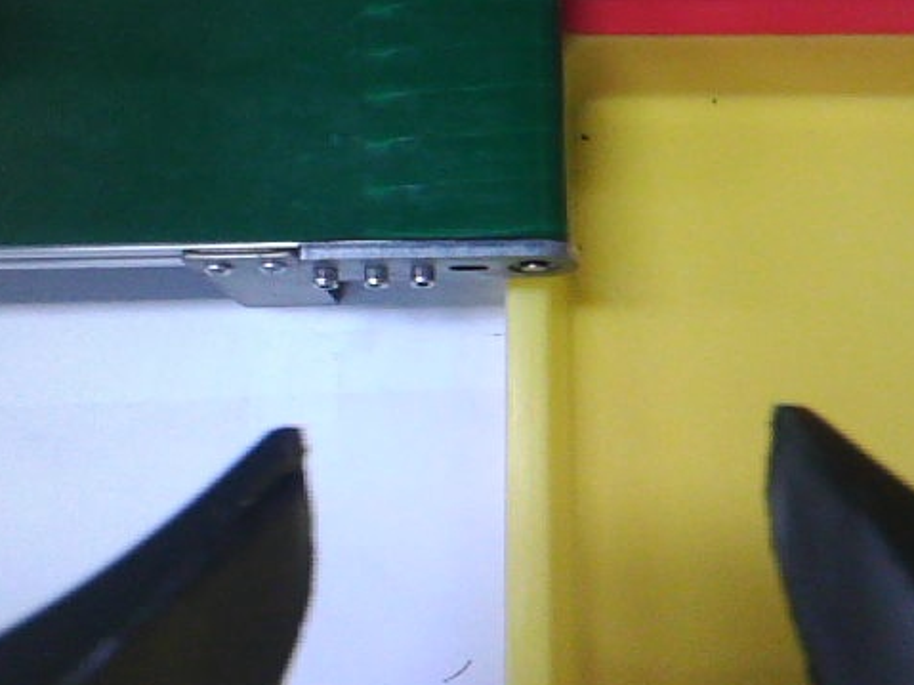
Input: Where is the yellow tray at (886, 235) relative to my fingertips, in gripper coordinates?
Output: Right 4.9 inches, then down 2.0 inches, then forward 8.9 inches.
